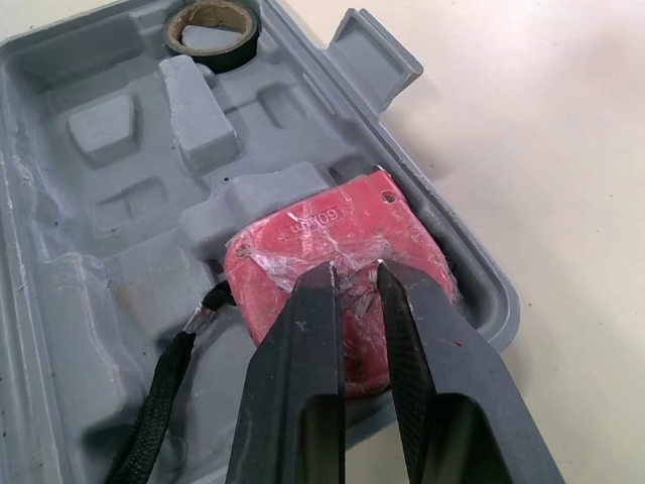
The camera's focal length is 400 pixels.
Depth-wise, point x=119, y=92 exceeds point x=457, y=179 by 0.030 meters.
Along the camera's viewing axis, point x=224, y=184 is 0.140 meters out.
Measured from the camera, point x=397, y=153 is 0.126 meters away.
Of point x=307, y=86 and point x=66, y=319, the camera is closer to point x=66, y=319.
As the crow flies, point x=66, y=319 to point x=397, y=153 is 0.111 meters.
The z-distance from the camera to point x=367, y=309 is 0.103 meters.
From point x=367, y=309 to point x=224, y=184 it is 0.070 meters.
